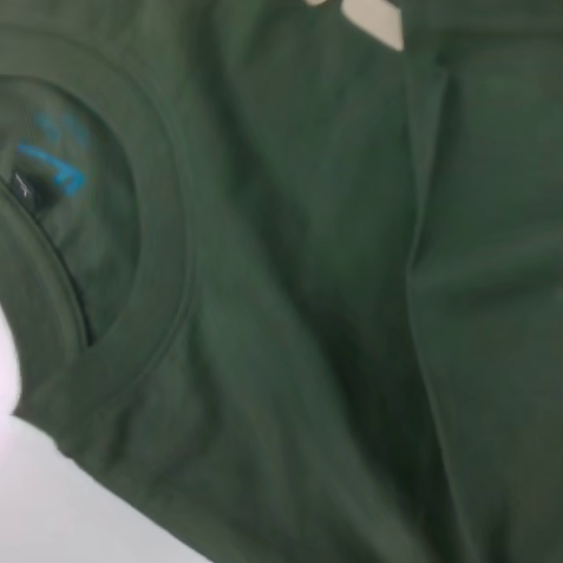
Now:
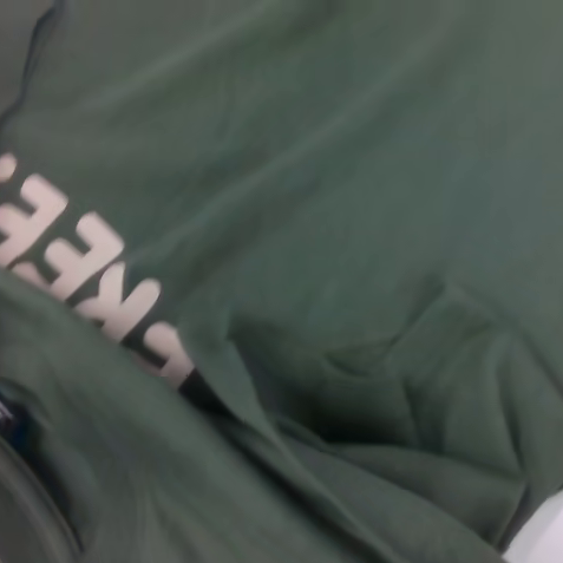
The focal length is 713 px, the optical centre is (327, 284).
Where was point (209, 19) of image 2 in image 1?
out of view
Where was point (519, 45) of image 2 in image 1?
out of view
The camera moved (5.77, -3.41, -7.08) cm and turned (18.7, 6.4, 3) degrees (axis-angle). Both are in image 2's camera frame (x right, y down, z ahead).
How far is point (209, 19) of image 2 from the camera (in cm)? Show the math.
Match in image 1: out of view, so can't triangulate
Depth by eye ≈ 42.2 cm
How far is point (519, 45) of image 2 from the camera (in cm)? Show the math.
Match in image 1: out of view, so can't triangulate
Depth by eye ≈ 38.7 cm
